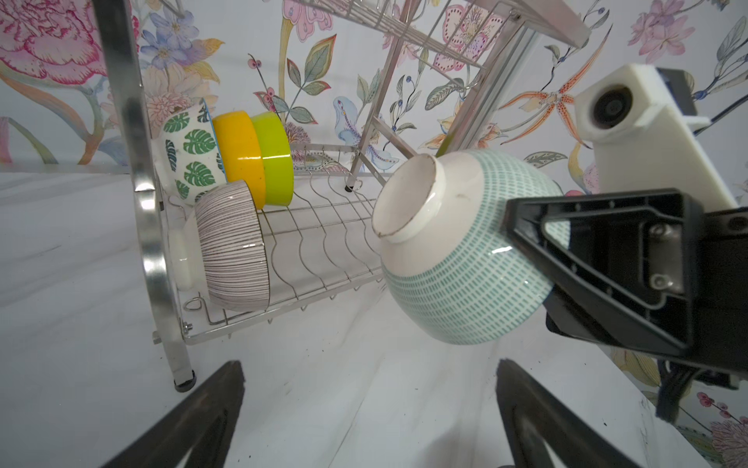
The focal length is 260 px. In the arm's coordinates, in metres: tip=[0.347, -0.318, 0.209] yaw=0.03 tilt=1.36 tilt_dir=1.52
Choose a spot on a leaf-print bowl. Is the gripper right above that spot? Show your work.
Leaf-print bowl: pixel (188, 161)
Where the gripper would land: below the image
Offset right in the image: about -0.153 m
Offset up in the image: about 0.189 m
Image right, in the arm's axes = (cos(yaw), sin(yaw)) = (cos(0.03), sin(0.03)) = (1.000, 0.030)
Image up, in the arm's axes = (-sin(yaw), cos(yaw)) = (-0.030, 1.000)
Move = offset right * image right + offset up * image up = -0.153 * (1.000, 0.030) + 0.189 * (-0.030, 1.000) = (-0.159, 0.184) m
Goal = tip + move = (0.347, -0.318) + (-0.159, 0.184) = (0.188, -0.134) m
Length of the move = sqrt((-0.159)^2 + 0.184^2) = 0.243 m
Lined up (within 0.02 m)? 0.243 >= 0.02, so no
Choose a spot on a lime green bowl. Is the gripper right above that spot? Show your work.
Lime green bowl: pixel (269, 125)
Where the gripper would land: below the image
Offset right in the image: about -0.101 m
Offset up in the image: about 0.258 m
Image right, in the arm's axes = (cos(yaw), sin(yaw)) = (cos(0.03), sin(0.03)) = (1.000, 0.030)
Image up, in the arm's axes = (-sin(yaw), cos(yaw)) = (-0.030, 1.000)
Move = offset right * image right + offset up * image up = -0.101 * (1.000, 0.030) + 0.258 * (-0.030, 1.000) = (-0.109, 0.255) m
Goal = tip + move = (0.347, -0.318) + (-0.109, 0.255) = (0.238, -0.063) m
Length of the move = sqrt((-0.109)^2 + 0.255^2) = 0.277 m
Lined up (within 0.02 m)? 0.277 >= 0.02, so no
